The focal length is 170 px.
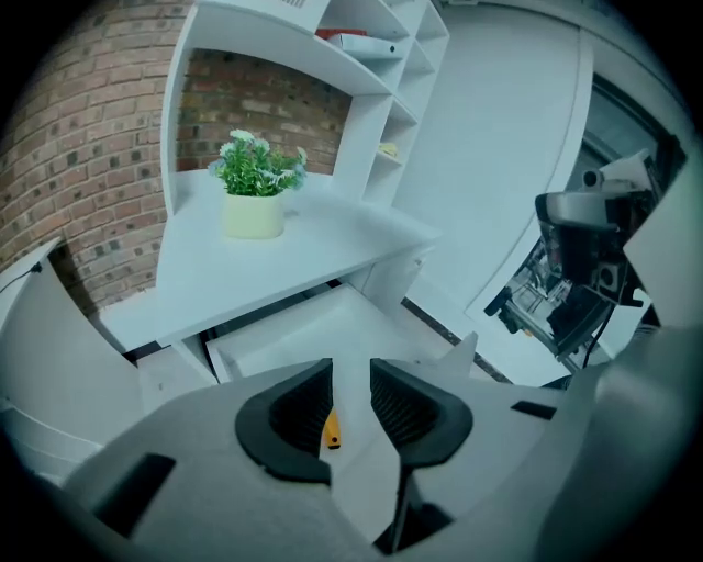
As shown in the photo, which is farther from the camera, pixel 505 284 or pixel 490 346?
pixel 490 346

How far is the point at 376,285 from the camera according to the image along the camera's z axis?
482 millimetres

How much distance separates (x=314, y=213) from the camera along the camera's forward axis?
0.47m

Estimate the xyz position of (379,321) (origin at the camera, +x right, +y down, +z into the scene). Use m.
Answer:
(0.070, 0.108, 0.393)

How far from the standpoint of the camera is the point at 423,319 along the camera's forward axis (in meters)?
1.26

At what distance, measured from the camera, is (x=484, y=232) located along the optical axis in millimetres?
831

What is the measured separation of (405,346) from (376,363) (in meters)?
0.30

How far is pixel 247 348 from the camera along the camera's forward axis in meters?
0.29

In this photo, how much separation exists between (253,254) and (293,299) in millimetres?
147

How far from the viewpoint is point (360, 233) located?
0.44 m

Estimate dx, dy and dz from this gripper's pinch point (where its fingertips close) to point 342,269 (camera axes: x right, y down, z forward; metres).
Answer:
(-0.023, -0.067, 0.177)

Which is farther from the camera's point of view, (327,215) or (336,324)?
(327,215)

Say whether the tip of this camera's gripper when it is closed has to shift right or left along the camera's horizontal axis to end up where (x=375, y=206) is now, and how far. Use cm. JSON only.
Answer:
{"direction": "right", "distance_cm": 11.0}

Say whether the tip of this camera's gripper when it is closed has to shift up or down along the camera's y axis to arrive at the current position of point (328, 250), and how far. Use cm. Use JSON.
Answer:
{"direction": "up", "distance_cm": 10.5}

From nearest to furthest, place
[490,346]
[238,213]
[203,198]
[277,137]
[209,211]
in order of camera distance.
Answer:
[238,213] → [209,211] → [203,198] → [277,137] → [490,346]

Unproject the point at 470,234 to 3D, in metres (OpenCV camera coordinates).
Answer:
(0.751, -0.268, 0.892)

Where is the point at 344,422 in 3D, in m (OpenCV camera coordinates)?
(-0.013, 0.282, 0.260)

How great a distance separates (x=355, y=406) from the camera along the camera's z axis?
11.29 inches

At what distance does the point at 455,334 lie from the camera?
1.12m

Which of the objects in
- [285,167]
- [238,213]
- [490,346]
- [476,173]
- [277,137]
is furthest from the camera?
[490,346]

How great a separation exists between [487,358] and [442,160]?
145.1cm

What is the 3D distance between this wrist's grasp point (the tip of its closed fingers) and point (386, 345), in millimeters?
314

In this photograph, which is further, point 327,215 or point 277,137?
point 277,137

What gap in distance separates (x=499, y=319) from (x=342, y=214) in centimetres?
121.0

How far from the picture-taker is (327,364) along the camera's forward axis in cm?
9.7

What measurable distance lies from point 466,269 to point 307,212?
103.6cm

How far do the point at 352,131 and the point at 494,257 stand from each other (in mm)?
1061
